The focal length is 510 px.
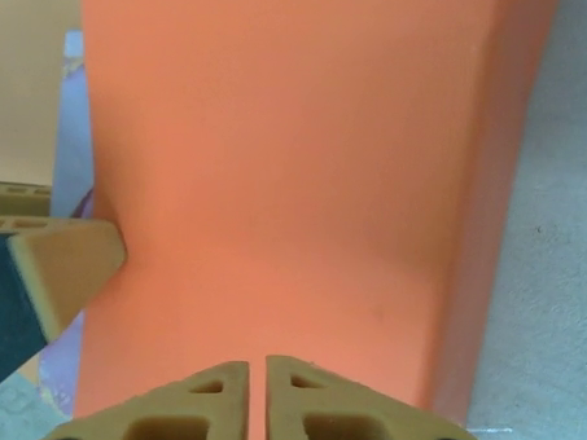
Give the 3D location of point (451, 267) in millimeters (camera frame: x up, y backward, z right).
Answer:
(-11, -129, 39)

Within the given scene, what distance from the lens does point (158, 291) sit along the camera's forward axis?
0.558 ft

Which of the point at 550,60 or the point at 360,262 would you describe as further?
the point at 550,60

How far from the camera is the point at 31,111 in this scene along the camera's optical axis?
1.033 ft

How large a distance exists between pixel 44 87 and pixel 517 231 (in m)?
0.280

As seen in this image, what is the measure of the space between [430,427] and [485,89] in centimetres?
8.2

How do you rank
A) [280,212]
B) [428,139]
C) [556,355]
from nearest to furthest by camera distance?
1. [428,139]
2. [280,212]
3. [556,355]

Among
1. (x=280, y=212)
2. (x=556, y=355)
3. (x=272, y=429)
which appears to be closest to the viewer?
(x=272, y=429)

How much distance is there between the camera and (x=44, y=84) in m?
0.307

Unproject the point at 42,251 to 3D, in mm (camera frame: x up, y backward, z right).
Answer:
(-10, -147, -75)

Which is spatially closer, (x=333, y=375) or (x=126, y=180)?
(x=333, y=375)

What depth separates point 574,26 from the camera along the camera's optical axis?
16.1cm

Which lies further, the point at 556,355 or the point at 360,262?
the point at 556,355

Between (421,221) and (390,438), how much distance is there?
70mm

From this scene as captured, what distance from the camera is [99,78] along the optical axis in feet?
0.561

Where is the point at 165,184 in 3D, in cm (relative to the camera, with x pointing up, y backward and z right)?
(1.2, -16.4, -4.2)

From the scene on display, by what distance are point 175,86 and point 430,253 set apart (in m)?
0.092

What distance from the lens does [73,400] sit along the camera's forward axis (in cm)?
19.4

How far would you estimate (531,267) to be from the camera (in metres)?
0.172

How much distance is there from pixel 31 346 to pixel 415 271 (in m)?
0.114

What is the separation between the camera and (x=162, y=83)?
16.0 cm

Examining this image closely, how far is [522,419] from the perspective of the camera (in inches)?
6.95

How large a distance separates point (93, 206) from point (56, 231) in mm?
29
